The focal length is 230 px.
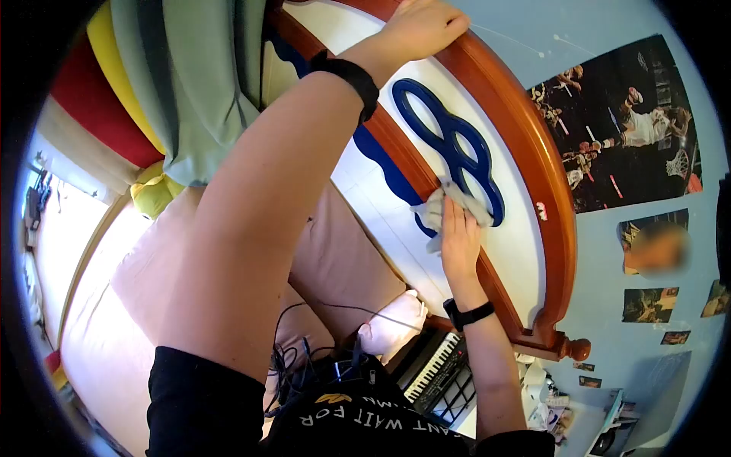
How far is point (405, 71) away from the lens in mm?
302

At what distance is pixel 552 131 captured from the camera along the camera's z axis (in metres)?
0.311

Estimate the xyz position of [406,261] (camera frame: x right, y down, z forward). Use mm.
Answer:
(99, 96, 785)

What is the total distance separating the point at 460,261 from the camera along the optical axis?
0.381m

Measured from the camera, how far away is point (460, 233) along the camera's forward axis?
1.248 ft

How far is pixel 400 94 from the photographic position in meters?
0.331

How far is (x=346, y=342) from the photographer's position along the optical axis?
2.404 feet

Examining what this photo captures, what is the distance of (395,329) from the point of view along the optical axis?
74.5 centimetres

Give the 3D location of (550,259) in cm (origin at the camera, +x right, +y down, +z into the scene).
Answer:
(29.5, 4.4, 31.8)

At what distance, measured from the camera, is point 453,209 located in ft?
1.285

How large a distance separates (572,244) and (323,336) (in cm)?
68.1

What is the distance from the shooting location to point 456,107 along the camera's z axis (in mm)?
291

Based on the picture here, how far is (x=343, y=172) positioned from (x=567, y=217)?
60.3 cm

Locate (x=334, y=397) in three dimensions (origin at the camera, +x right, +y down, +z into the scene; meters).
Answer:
(-0.049, 0.188, 0.215)

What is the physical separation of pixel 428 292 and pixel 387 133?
60.4 cm
